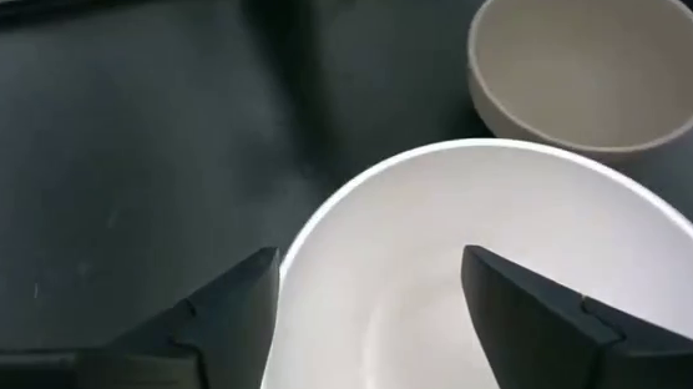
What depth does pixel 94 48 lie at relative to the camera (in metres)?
0.411

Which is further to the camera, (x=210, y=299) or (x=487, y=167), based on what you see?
(x=487, y=167)

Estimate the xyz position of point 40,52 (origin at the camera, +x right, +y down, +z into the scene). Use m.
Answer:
(-0.321, -0.148, 0.411)

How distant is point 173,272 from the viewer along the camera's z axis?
0.311 meters

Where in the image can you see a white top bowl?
(420, 268)

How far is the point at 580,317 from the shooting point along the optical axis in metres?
0.067

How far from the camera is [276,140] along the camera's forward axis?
355mm

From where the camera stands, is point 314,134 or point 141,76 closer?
point 314,134

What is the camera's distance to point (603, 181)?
199 millimetres

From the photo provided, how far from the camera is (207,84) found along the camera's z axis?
0.384 m

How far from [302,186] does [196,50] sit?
0.191 metres

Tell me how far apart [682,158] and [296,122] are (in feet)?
1.049

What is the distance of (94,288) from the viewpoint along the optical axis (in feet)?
1.011

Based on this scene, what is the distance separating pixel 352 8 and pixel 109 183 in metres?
0.289

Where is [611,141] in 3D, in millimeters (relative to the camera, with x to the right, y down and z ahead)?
(198, -40, 305)

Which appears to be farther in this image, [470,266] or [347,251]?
[347,251]

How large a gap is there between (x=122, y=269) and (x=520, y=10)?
36.8 centimetres

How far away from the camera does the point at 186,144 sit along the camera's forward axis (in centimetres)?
35.8
